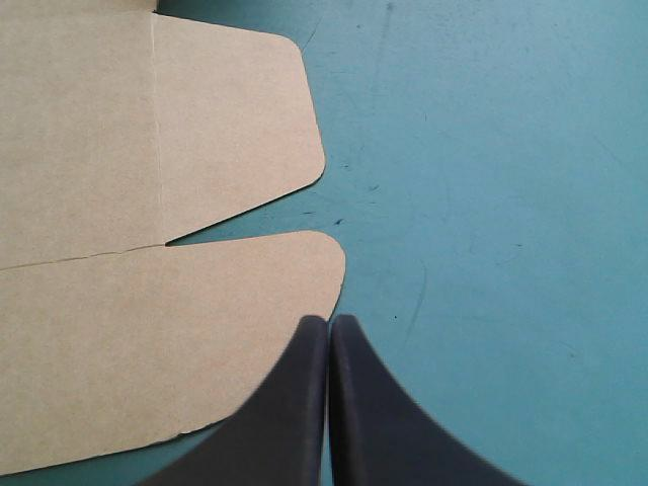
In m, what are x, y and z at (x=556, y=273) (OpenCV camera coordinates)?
(0.127, 0.030, 0.275)

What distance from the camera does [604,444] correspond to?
229 millimetres

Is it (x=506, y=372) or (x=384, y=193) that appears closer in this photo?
(x=506, y=372)

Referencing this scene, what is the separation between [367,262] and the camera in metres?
0.272

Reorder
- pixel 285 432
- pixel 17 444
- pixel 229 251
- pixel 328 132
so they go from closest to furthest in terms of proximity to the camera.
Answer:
pixel 285 432, pixel 17 444, pixel 229 251, pixel 328 132

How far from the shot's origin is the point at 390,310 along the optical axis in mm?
257

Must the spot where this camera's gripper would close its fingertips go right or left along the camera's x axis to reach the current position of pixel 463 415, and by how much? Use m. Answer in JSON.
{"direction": "right", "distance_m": 0.063}

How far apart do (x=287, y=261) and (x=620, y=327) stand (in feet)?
0.577

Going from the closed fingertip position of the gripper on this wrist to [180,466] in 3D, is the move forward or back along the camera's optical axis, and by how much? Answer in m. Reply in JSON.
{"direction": "back", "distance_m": 0.060}

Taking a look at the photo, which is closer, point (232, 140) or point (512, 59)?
point (232, 140)

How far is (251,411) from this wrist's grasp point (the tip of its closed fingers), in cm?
4.6

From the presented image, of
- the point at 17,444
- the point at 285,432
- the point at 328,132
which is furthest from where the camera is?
the point at 328,132

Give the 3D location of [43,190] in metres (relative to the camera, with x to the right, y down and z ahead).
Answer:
(-0.156, -0.016, 0.282)

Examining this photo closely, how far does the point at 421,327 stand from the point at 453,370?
0.025m

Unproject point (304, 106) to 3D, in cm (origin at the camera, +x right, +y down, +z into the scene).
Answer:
(-1.2, -7.5, 33.2)

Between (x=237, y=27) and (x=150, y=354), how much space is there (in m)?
0.246

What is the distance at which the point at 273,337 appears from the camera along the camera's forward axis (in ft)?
0.805

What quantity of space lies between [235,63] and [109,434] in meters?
0.242

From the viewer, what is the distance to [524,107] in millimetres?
345

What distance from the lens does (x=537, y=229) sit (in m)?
0.290

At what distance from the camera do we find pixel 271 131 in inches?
12.52

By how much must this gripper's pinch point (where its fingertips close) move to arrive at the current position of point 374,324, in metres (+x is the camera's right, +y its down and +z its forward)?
(0.025, 0.021, 0.130)

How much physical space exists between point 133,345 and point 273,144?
14.3cm

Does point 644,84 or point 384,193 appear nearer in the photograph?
point 384,193

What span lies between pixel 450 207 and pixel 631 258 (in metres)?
0.103

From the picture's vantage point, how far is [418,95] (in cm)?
34.6

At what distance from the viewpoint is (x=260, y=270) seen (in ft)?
0.868
